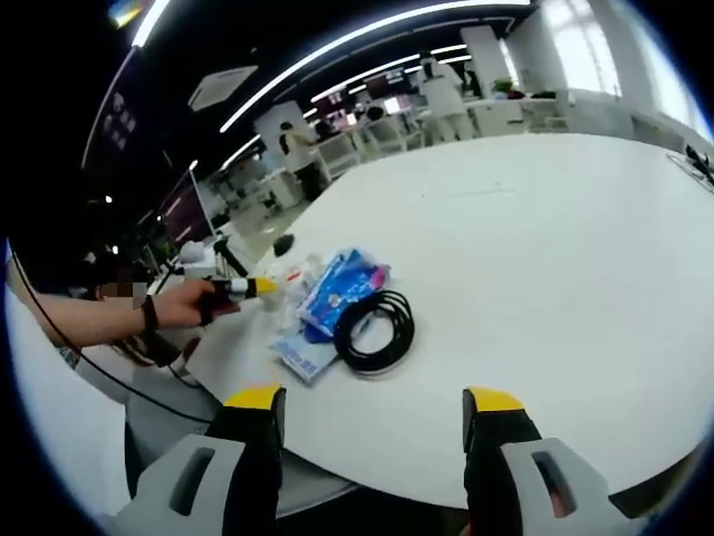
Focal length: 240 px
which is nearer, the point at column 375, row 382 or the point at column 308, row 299 the point at column 375, row 382
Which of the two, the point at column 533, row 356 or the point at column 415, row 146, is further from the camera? the point at column 415, row 146
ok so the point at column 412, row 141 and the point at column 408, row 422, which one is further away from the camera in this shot the point at column 412, row 141
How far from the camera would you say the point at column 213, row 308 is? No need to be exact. 0.36 m
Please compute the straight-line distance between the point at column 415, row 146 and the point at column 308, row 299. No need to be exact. 2.88 m
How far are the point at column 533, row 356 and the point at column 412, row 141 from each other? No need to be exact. 2.99 m
